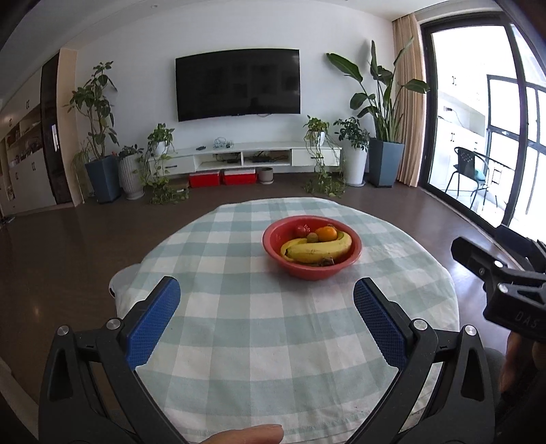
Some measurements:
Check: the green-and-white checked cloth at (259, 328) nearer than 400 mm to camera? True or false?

True

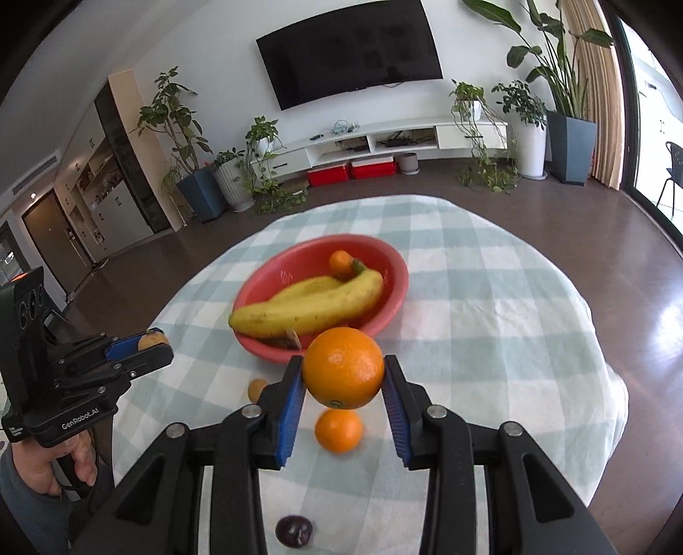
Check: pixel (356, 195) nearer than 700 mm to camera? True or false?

False

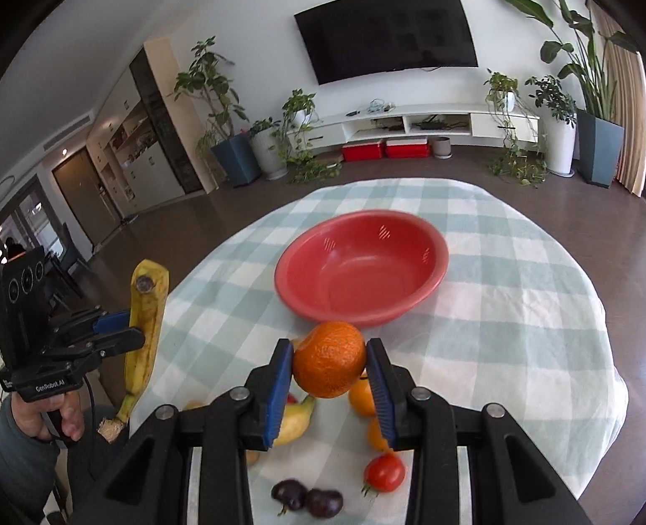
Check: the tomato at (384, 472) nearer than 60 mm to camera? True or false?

False

